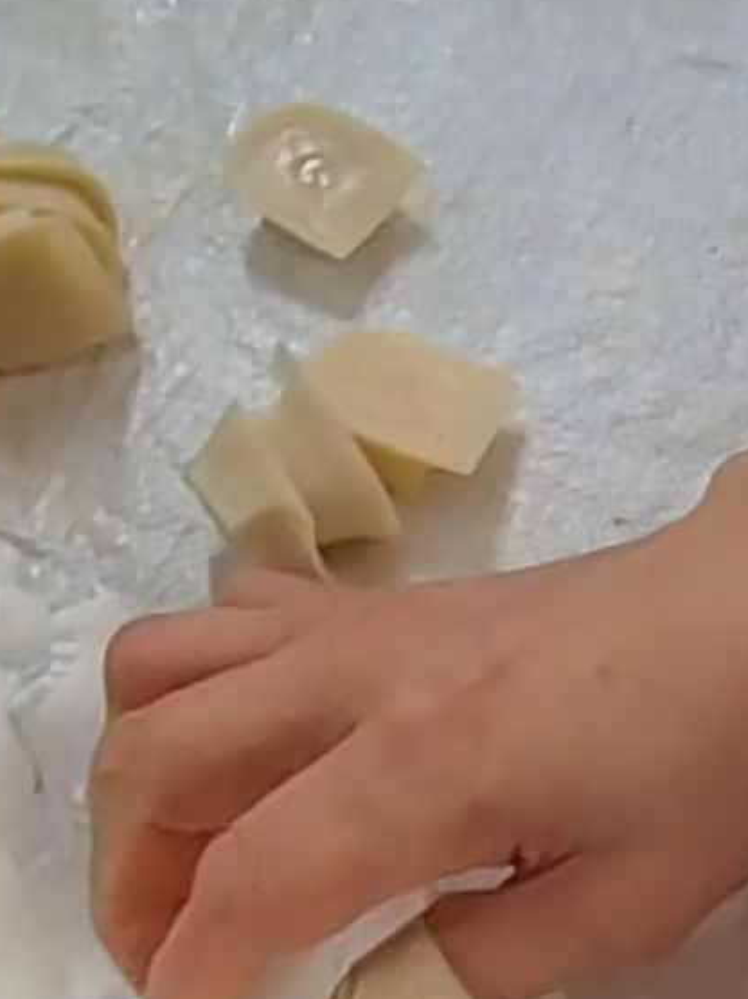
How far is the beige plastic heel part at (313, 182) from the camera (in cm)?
36.8
